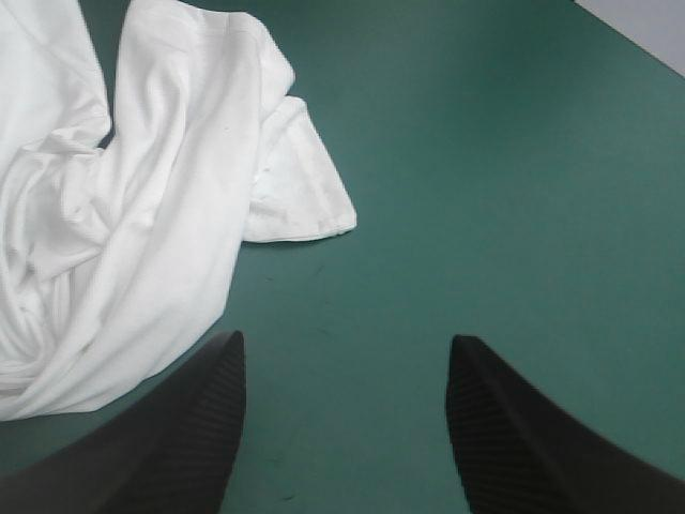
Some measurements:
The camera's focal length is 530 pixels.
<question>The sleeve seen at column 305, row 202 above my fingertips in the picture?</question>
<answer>Yes.</answer>
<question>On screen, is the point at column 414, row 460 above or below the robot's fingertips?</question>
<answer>The point at column 414, row 460 appears below the robot's fingertips in the frame.</answer>
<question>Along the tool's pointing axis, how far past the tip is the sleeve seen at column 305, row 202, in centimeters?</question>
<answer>27.6 cm more.</answer>
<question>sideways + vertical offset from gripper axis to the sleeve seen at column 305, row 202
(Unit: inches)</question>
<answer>You'd move 1.2 in left and 1.8 in down.</answer>
